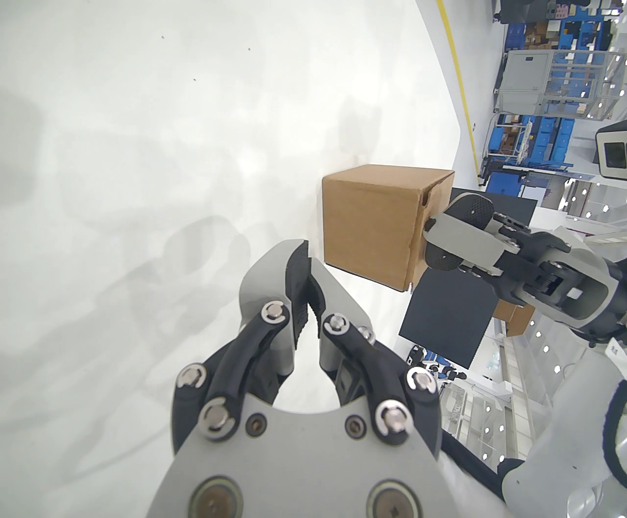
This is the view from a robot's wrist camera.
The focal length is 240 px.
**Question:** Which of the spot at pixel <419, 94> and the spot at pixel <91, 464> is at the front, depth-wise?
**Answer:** the spot at pixel <91, 464>

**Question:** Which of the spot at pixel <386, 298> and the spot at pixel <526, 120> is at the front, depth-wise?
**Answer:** the spot at pixel <386, 298>

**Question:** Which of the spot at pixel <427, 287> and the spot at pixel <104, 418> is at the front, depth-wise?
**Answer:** the spot at pixel <104, 418>

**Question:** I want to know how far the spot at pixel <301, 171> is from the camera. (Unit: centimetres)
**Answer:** 17.4 cm

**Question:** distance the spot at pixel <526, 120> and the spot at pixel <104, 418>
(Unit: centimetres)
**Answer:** 781.8 cm

